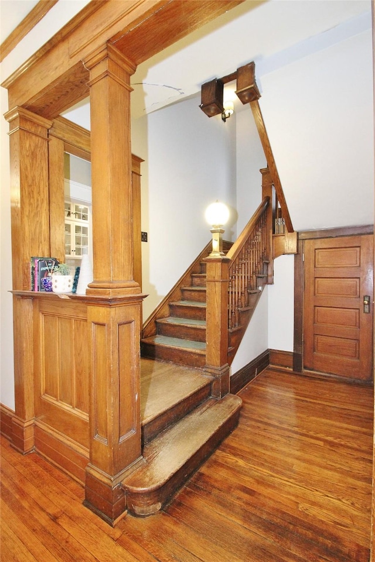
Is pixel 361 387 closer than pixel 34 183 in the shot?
No

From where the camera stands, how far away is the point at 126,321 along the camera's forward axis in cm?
145

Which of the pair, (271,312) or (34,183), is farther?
(271,312)

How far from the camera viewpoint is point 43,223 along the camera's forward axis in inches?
79.7

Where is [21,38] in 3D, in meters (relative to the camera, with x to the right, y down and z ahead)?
(-1.13, -1.65, 1.83)

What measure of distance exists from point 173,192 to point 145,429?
2794 mm

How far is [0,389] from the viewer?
2.23m

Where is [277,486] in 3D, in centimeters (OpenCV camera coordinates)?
(55, 125, 164)

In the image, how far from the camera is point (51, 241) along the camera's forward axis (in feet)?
6.89

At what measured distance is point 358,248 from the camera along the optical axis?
329 cm

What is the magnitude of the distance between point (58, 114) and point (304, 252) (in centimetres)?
312

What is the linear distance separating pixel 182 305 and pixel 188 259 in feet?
2.78

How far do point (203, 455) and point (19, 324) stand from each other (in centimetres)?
161

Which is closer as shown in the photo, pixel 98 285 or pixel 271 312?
pixel 98 285

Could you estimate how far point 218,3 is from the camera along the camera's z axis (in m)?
1.17

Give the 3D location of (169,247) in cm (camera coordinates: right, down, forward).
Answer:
(-24, -43, 346)

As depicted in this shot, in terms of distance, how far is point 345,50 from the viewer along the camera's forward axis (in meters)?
1.97

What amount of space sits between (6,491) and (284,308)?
338 centimetres

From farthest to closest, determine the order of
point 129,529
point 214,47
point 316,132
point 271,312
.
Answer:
point 271,312, point 316,132, point 214,47, point 129,529

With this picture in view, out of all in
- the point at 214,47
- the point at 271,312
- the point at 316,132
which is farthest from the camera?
the point at 271,312

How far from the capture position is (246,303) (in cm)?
313

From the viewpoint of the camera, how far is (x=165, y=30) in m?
1.27

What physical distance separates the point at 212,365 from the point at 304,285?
1957mm
